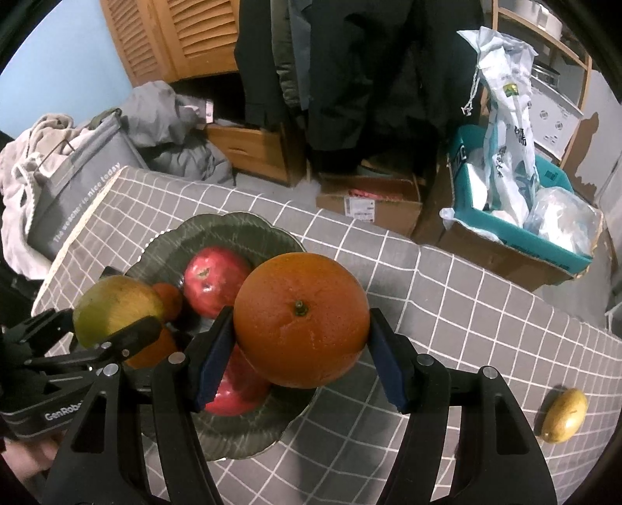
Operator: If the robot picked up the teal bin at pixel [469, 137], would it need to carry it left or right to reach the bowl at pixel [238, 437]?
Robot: left
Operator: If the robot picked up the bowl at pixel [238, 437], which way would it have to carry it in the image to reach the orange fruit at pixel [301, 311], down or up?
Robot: up
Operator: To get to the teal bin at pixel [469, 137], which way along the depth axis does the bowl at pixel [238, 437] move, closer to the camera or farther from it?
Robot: farther
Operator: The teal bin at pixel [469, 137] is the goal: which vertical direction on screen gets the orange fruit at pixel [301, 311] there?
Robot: up
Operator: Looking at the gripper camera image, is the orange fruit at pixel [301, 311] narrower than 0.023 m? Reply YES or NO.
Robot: NO
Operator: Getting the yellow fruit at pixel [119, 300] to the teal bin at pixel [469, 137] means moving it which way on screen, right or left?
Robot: right
